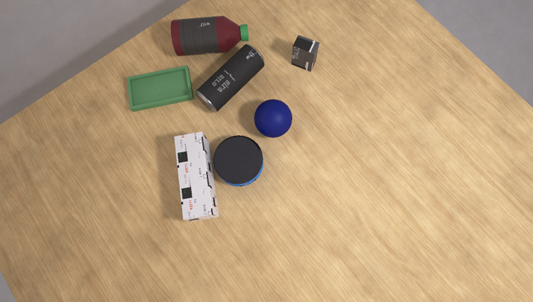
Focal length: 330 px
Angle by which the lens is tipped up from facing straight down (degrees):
15
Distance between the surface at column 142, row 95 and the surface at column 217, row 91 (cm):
15.9
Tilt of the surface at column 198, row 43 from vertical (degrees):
32
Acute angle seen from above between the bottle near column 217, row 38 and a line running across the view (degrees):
4
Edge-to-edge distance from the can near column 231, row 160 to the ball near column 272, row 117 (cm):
1.8
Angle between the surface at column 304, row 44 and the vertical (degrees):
90
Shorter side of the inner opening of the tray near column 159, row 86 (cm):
5.6
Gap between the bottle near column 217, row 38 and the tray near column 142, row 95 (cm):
1.8
